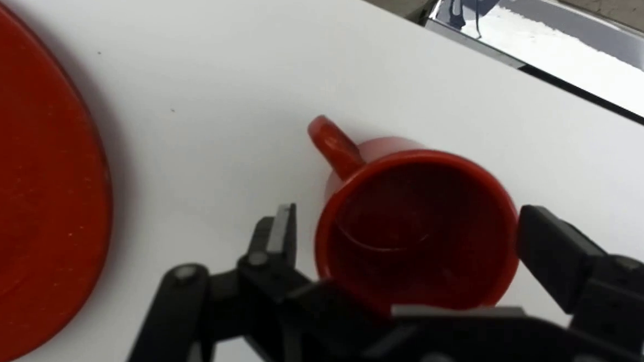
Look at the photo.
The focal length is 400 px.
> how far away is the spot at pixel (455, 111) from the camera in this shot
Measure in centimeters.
The spot at pixel (455, 111) has a depth from the camera of 24.6 cm.
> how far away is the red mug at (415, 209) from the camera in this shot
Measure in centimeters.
The red mug at (415, 209) has a depth from the camera of 25.5 cm.
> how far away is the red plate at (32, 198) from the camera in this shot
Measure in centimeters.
The red plate at (32, 198) has a depth from the camera of 25.5 cm.
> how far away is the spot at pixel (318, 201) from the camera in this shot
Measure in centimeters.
The spot at pixel (318, 201) has a depth from the camera of 26.0 cm.
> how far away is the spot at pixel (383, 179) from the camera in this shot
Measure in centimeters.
The spot at pixel (383, 179) has a depth from the camera of 25.0 cm.
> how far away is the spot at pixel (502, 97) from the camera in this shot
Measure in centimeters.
The spot at pixel (502, 97) has a depth from the camera of 24.4 cm.
